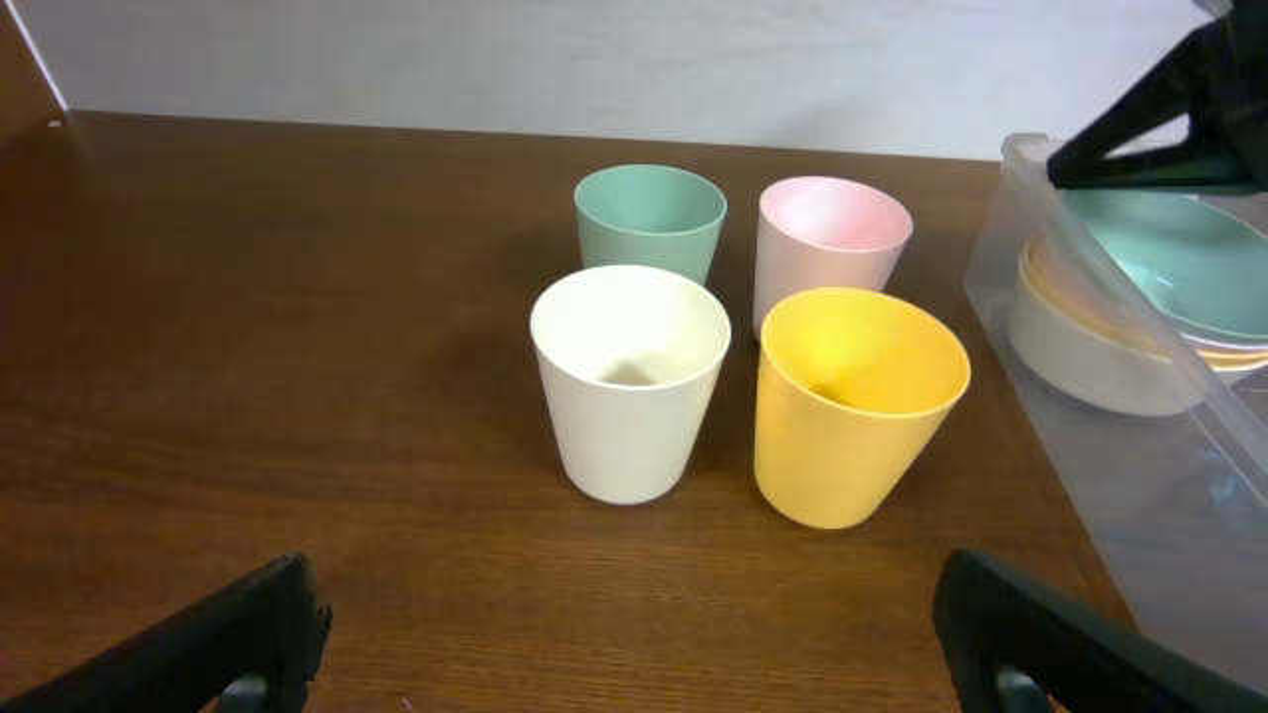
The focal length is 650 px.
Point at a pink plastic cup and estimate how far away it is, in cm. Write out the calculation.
Position in the image: (835, 226)
Edges: (758, 256), (894, 261)
Apparent span = √((894 - 758)² + (261 - 256)²) = 136 px
Physical span ≈ 6.8 cm
Depth = focal length · physical span / apparent span = 650 · 6.8 / 136 = 32.5 cm
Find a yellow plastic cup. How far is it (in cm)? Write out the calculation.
Position in the image: (864, 363)
Edges: (765, 493), (903, 302)
Apparent span = √((903 - 765)² + (493 - 302)²) = 236 px
Physical span ≈ 10.0 cm
Depth = focal length · physical span / apparent span = 650 · 10.0 / 236 = 27.5 cm
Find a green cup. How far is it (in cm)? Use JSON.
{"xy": [648, 206], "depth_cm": 36.6}
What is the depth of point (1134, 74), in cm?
53.7
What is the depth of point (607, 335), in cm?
29.6
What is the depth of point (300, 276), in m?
0.415
